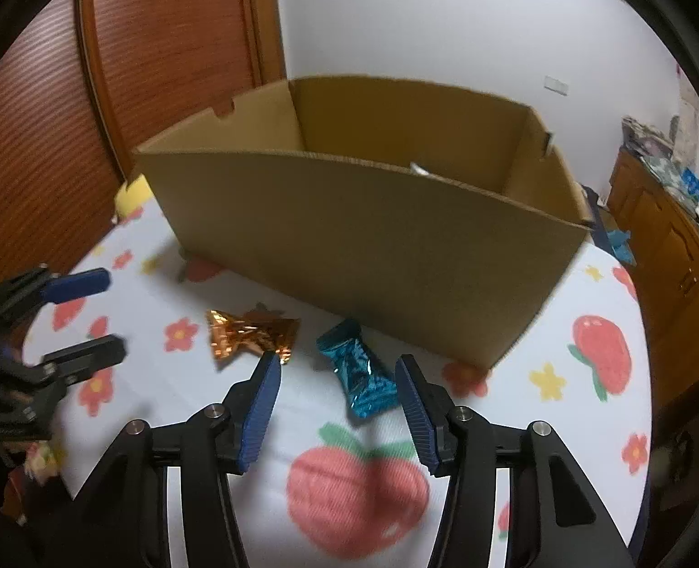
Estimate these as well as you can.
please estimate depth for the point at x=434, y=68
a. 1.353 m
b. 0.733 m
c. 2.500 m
a
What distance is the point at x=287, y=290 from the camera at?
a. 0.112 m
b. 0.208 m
b
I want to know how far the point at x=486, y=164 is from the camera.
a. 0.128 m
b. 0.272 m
b
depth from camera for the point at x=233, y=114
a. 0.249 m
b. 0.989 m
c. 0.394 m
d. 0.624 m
a
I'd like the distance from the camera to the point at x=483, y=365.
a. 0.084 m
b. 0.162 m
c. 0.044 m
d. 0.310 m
b
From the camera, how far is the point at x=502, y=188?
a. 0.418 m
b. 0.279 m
b
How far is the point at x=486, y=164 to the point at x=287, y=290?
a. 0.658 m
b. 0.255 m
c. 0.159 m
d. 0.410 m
b
